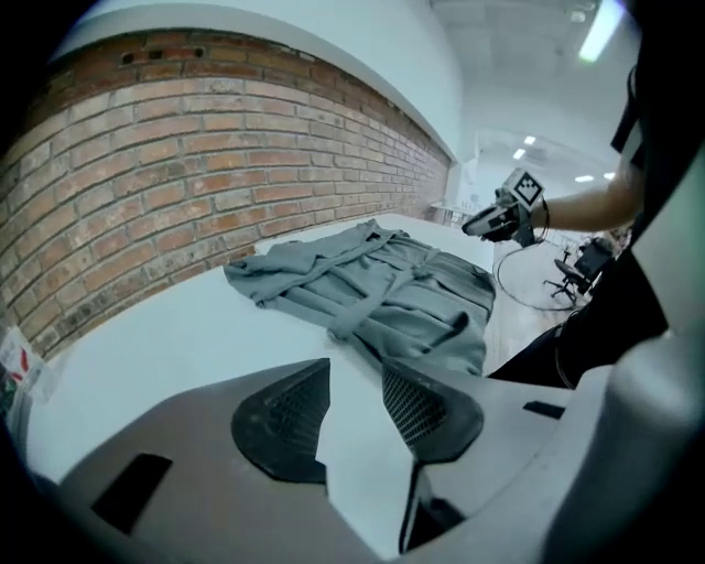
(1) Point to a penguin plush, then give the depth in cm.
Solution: I don't see any penguin plush in this image.
(2) What's the distance from my viewpoint to the garment at (375, 290)?
Solution: about 27 centimetres
(3) In three-dimensional space, how far apart are point (261, 232) and point (350, 251)?
Solution: about 34 centimetres
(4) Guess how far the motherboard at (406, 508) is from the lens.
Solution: I can't spot any motherboard.
